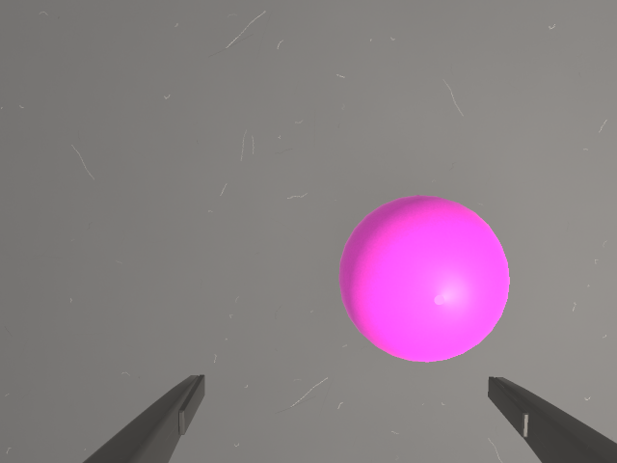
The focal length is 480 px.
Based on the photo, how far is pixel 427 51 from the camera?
8.49 inches

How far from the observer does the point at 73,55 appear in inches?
8.75

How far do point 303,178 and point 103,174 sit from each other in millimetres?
95

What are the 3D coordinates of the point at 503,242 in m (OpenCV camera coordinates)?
(0.092, 0.005, 0.226)

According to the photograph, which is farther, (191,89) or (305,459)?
(305,459)

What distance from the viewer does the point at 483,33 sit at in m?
0.21

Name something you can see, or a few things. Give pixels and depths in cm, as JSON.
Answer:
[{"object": "ball", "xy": [423, 278], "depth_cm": 16.3}]

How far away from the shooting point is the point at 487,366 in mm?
235

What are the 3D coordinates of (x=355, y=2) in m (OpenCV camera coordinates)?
(0.021, -0.102, 0.214)

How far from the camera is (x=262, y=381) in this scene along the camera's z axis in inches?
9.47

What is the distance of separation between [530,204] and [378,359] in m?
0.10

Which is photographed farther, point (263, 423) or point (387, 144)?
point (263, 423)

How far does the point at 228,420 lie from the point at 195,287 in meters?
0.07

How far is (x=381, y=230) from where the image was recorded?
0.18 m

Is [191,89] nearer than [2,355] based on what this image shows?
Yes

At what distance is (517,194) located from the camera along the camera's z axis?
0.22 m

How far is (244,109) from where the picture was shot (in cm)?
22.2

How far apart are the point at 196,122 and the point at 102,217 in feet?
0.21
